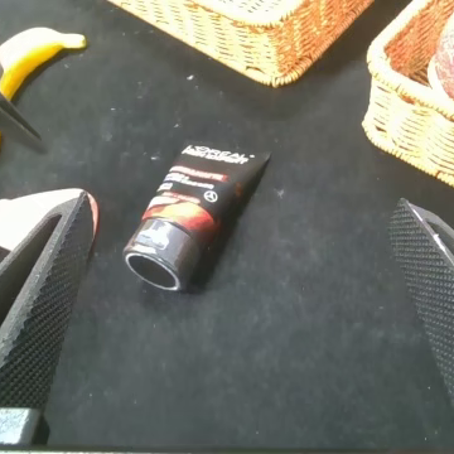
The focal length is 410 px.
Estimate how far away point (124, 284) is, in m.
0.311
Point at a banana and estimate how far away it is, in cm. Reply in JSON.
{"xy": [38, 43], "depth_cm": 43.9}
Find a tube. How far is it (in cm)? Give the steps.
Position in the image: (211, 175)
Endpoints: (143, 279), (229, 151)
Apparent size = √((229 − 143)² + (279 − 151)²) = 154 px
Physical size ≈ 12.0 cm
Depth = focal length × physical size ÷ apparent size = 410 × 12.0 ÷ 154 = 31.9 cm
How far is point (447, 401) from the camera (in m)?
0.222
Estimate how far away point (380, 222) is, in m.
0.274
